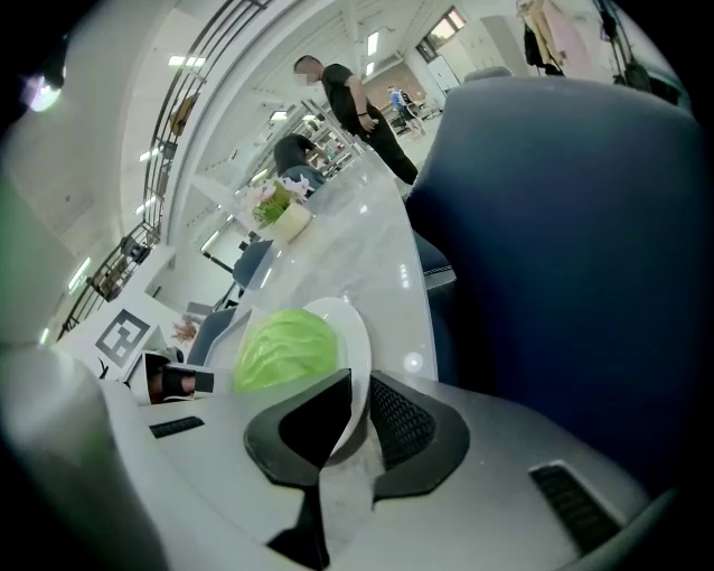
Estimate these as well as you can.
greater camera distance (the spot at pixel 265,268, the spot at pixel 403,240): the spot at pixel 265,268
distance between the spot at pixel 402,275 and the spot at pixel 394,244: 4.4 centimeters
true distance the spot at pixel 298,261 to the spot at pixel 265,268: 30.0 centimeters
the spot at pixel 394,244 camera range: 16.8 centimeters
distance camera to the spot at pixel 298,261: 34.1 centimeters
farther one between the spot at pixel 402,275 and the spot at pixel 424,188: the spot at pixel 424,188
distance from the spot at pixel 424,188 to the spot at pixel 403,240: 11.7 centimeters
